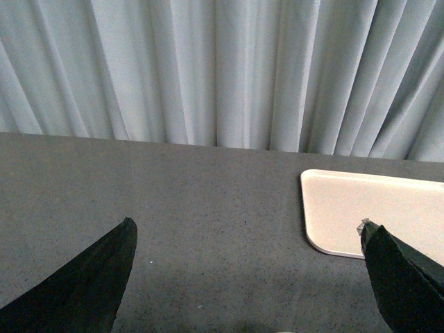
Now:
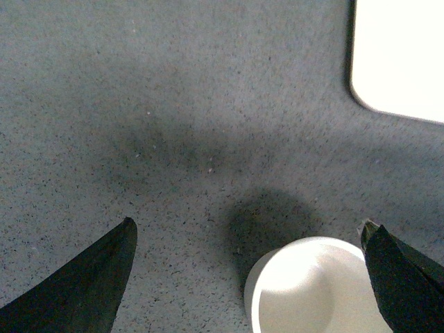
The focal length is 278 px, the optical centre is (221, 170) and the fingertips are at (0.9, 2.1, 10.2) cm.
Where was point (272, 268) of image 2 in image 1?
out of view
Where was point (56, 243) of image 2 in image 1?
out of view
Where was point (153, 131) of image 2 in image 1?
[153, 276]
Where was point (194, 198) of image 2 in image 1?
[184, 332]
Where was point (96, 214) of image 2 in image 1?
out of view
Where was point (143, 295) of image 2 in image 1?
out of view
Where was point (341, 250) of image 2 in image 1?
out of view
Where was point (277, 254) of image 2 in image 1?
out of view
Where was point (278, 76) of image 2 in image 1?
[252, 233]
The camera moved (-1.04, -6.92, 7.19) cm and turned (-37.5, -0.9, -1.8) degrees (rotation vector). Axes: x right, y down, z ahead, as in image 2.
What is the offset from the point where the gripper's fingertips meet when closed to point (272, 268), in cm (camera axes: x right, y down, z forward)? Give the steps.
In image 1: out of view, so can't triangulate
Depth ≈ 16.9 cm
Right of the camera = (x − centre x) × depth / focal length = (272 − 221) × 16.9 / 278 = 3.1 cm
Down from the camera = (y − centre y) × depth / focal length = (268 − 170) × 16.9 / 278 = 6.0 cm
From the fingertips = (right, down, depth) − fingertips = (3.1, 6.0, 16.9) − (0.9, 2.1, 10.2) = (2.2, 3.9, 6.7) cm
Between the fingers? no
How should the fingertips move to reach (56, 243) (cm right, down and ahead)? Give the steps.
In image 1: out of view, so can't triangulate
Depth ≈ 24.8 cm
Right of the camera ≈ -14.9 cm
Down from the camera ≈ 6.6 cm
From the fingertips = (right, down, depth) − fingertips = (-14.9, 6.6, 24.8) − (0.9, 2.1, 10.2) = (-15.8, 4.5, 14.6) cm
Between the fingers? no
